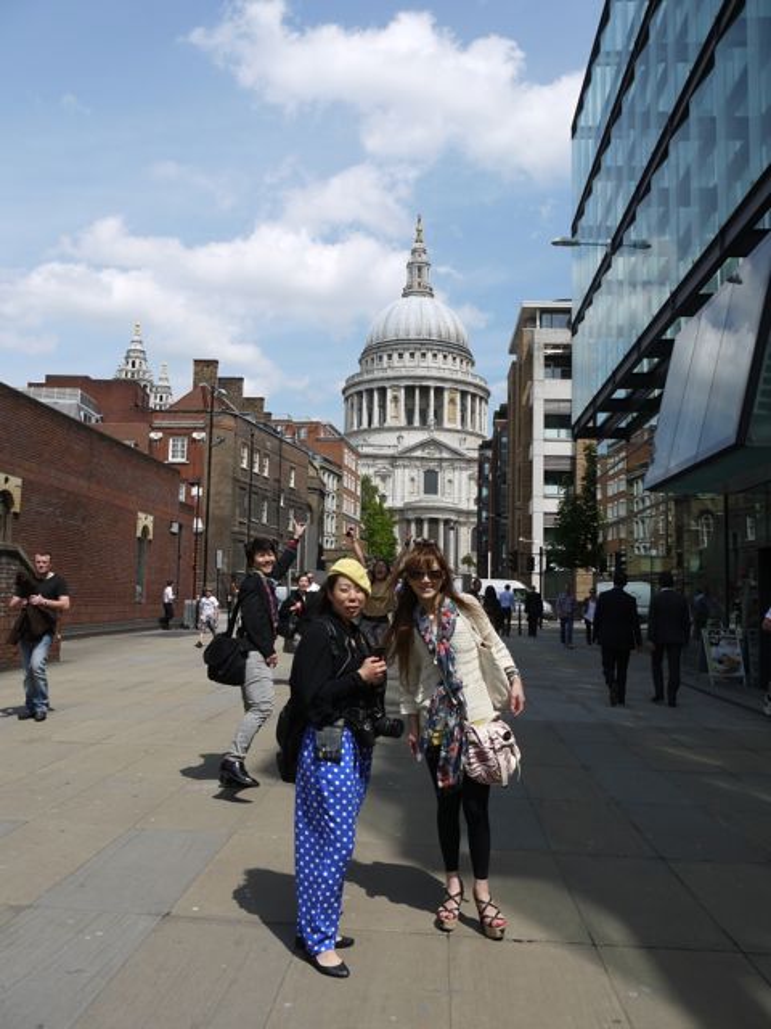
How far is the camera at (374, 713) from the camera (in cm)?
329.0
